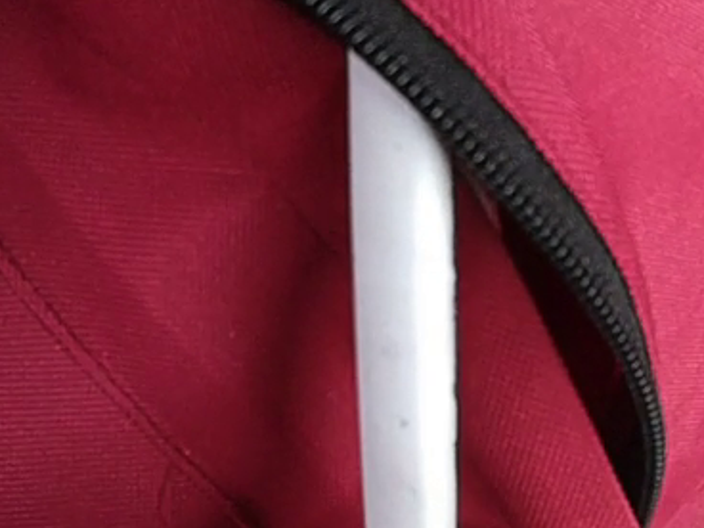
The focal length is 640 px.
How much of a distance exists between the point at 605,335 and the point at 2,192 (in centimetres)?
9.3

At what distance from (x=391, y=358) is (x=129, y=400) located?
5.1 cm

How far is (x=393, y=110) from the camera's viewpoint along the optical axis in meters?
0.071

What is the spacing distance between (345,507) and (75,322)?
0.189 feet

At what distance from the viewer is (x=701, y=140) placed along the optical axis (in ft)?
0.428

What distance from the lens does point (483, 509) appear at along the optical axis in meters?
0.111

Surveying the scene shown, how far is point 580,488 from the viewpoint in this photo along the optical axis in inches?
3.67

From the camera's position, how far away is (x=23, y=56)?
0.287 feet

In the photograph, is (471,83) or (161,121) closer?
(471,83)

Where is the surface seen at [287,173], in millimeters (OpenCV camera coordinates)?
(-10, -14, 97)

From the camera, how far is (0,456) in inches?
3.71

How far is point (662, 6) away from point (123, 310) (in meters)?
0.129

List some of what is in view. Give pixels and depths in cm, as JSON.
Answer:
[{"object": "black zipper", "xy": [515, 188], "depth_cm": 6.8}]

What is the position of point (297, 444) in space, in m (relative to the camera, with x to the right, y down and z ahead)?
(-0.010, 0.031, 0.109)

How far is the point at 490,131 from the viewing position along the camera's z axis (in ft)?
0.222

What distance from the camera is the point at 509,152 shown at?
0.068m

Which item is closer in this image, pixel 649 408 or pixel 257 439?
pixel 649 408
